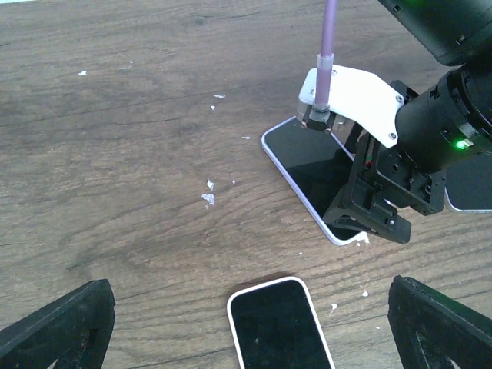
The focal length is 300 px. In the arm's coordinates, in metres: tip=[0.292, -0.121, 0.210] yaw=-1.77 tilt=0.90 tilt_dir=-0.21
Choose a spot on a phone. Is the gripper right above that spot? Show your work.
Phone: pixel (277, 334)
Where the gripper would land: (246, 323)
Offset right in the image ~ 0.026 m
Offset up in the image ~ -0.008 m
Image right, in the arm's axes = (cos(yaw), sin(yaw)) = (cos(-1.77), sin(-1.77)) = (-0.198, -0.980)
Image up, in the arm's axes = (-sin(yaw), cos(yaw)) = (0.980, -0.198)
Move = offset right * image right + offset up * image up = 0.026 * (-0.198, -0.980) + (-0.008) * (0.980, -0.198) = (-0.013, -0.024) m
Target = tip + move = (0.292, -0.121) + (-0.013, -0.024) = (0.279, -0.145) m
Distance to move = sqrt((-0.013)**2 + (-0.024)**2) = 0.027 m
Lined up (within 0.02 m)? 0.027 >= 0.02, so no
